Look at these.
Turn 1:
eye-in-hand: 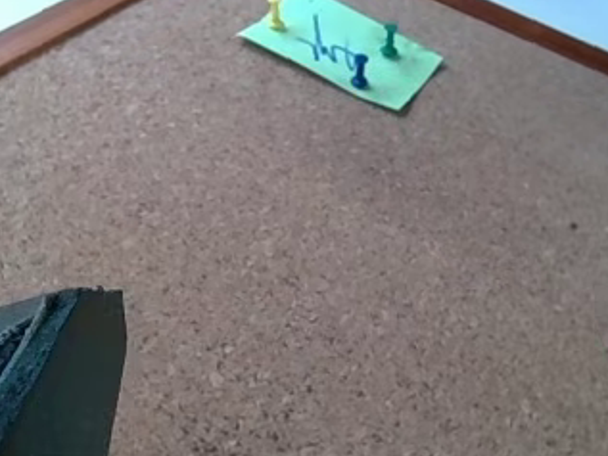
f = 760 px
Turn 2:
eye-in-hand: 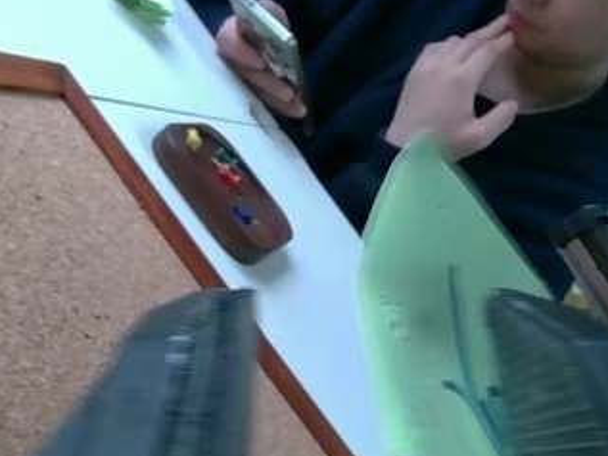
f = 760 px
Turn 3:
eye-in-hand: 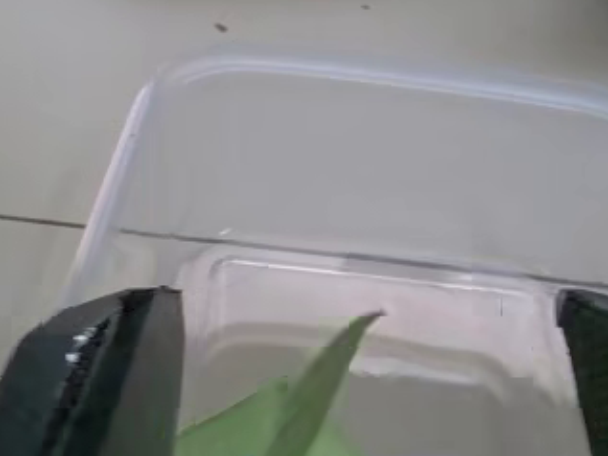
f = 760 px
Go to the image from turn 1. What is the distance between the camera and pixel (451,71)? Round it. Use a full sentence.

The z-distance from the camera to pixel (451,71) is 0.34 m.

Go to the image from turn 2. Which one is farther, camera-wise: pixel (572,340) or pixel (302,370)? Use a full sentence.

Comparing pixel (572,340) with pixel (302,370), the object at greater depth is pixel (302,370).

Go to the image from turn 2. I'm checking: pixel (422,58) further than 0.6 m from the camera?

yes

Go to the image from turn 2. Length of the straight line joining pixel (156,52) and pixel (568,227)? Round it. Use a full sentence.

A straight line from pixel (156,52) to pixel (568,227) would be 0.37 m long.

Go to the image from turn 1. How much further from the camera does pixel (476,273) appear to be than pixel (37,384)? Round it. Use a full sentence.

The difference in camera distance, pixel (476,273) minus pixel (37,384), is 0.18 m.

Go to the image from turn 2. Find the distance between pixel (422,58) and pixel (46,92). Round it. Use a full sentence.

Pixel (46,92) lies at a distance from pixel (422,58) of about 0.48 m.

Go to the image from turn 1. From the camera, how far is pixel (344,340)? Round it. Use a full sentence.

In camera coordinates, pixel (344,340) has a depth of 0.22 m.

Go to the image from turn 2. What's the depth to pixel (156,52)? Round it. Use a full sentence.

From where the picture was taken, pixel (156,52) is about 0.50 m away.

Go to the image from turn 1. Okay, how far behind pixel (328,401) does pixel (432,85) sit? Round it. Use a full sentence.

The depth gap between pixel (328,401) and the farther pixel (432,85) is 0.12 m.

